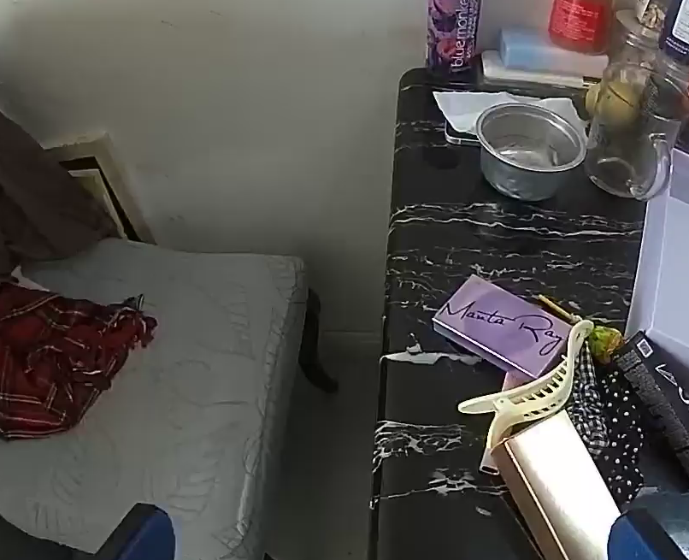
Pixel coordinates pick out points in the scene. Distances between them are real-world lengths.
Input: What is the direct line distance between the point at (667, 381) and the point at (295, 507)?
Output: 869 mm
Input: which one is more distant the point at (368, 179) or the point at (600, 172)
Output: the point at (368, 179)
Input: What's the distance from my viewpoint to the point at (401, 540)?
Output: 293 mm
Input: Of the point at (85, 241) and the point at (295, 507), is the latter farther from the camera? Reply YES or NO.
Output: YES
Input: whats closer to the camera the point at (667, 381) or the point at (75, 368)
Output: the point at (667, 381)
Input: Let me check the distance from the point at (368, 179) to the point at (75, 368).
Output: 505 mm
